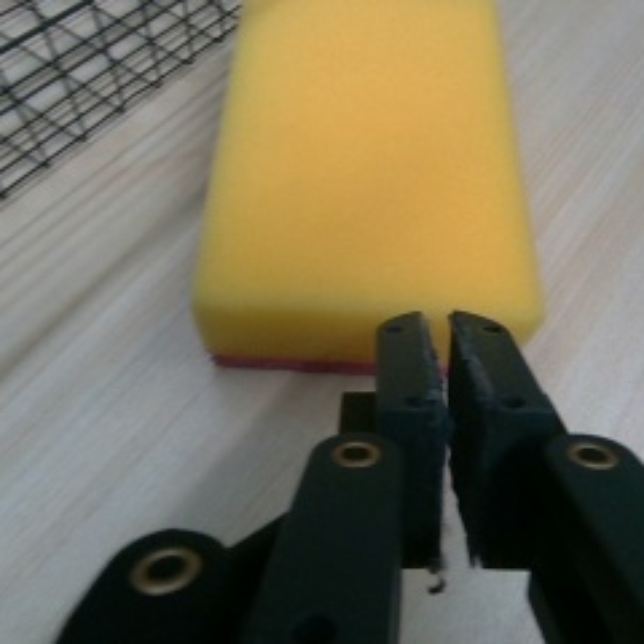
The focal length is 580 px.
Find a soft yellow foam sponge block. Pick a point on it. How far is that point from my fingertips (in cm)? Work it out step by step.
Where the fingertips would meet: pixel (436, 361), depth ≈ 11.4 cm
Soft yellow foam sponge block: pixel (368, 218), depth ≈ 12.8 cm
Ahead = object depth − fingertip depth = 12.8 − 11.4 = 1.4 cm
Right of the fingertips ≈ -1.3 cm
Down from the fingertips ≈ -3.0 cm
Total distance = √(ahead² + right² + down²) = √(1.4² + (-1.3)² + (-3.0)²) = 3.6 cm
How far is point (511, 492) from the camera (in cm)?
7.6
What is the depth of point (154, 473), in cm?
12.4
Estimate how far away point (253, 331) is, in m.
0.12
